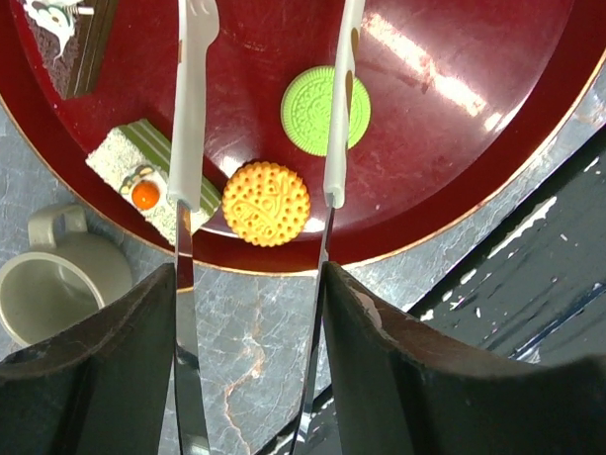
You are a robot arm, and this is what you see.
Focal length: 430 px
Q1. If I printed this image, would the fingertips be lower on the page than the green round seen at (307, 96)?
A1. Yes

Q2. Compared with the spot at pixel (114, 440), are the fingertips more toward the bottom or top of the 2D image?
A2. Top

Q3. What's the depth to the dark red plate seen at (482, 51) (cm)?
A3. 20.6 centimetres

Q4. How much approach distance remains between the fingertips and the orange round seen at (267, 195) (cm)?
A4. 7.7 centimetres

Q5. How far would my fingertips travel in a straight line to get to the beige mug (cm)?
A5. 17.7 centimetres

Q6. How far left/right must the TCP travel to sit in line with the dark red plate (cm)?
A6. Right 11.3 centimetres

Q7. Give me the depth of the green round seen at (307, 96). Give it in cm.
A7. 21.5 centimetres

